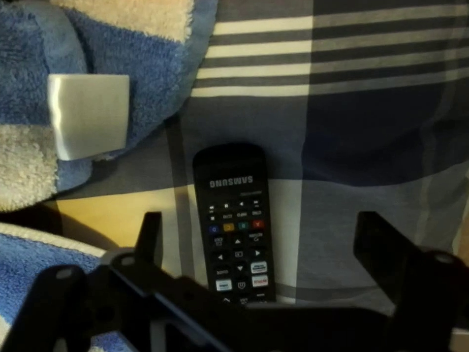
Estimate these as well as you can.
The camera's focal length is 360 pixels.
object width the white tag:
3 cm.
the remote distance to camera:
21 cm.
